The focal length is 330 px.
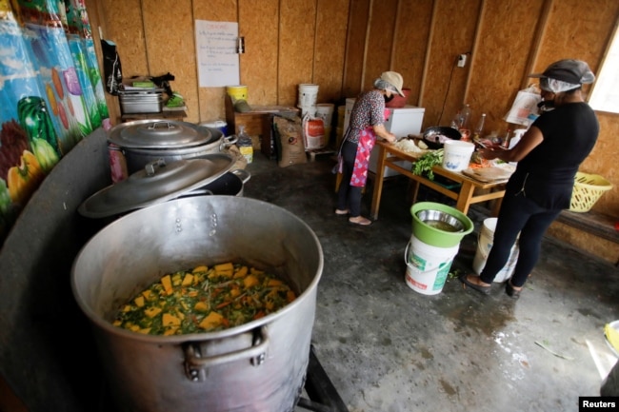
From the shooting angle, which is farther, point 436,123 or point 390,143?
point 436,123

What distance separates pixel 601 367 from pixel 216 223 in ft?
8.00

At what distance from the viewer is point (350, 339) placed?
2.10m

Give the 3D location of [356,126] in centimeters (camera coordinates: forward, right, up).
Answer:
(317, 46, 78)

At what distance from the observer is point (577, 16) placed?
291cm

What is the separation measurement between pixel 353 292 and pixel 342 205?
4.38 ft

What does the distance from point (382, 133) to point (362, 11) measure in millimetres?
3351

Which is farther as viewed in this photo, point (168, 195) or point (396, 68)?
point (396, 68)

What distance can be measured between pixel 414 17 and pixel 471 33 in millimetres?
972

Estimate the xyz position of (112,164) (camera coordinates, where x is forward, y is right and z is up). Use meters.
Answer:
(2.67, -1.61, 0.34)

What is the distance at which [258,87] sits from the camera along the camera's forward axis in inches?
218

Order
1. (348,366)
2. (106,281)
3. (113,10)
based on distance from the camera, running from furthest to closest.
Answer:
(113,10), (348,366), (106,281)

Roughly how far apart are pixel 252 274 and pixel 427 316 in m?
1.42

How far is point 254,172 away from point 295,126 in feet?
3.23

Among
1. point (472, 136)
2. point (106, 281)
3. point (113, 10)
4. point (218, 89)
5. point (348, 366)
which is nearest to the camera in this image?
point (106, 281)

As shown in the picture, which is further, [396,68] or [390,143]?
[396,68]

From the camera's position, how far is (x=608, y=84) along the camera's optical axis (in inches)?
113

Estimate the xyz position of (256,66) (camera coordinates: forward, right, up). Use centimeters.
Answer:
(539, -87, 231)

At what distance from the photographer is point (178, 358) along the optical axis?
0.78 metres

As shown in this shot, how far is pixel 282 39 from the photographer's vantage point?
5.39 metres

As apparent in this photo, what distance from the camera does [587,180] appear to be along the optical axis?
3.03m

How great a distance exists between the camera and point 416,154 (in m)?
3.04

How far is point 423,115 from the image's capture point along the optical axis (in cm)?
435
